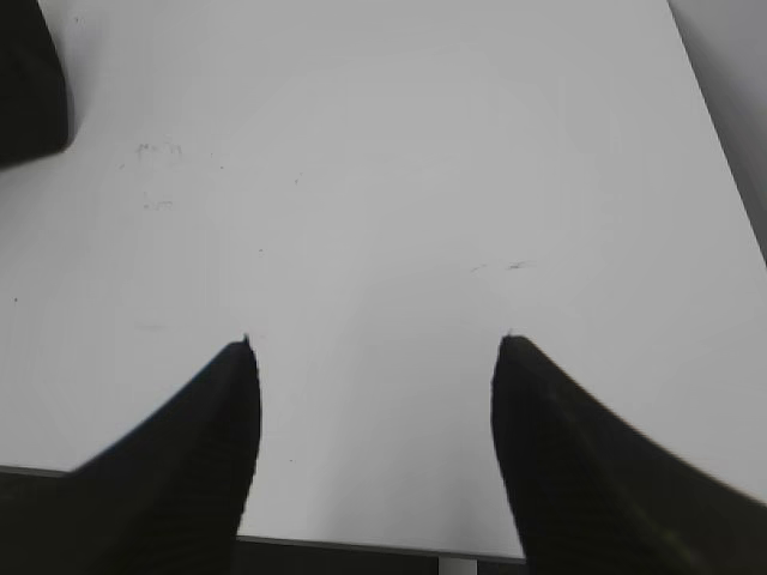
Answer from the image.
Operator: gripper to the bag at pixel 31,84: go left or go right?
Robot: left
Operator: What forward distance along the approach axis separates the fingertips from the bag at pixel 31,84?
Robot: approx. 31.7 centimeters
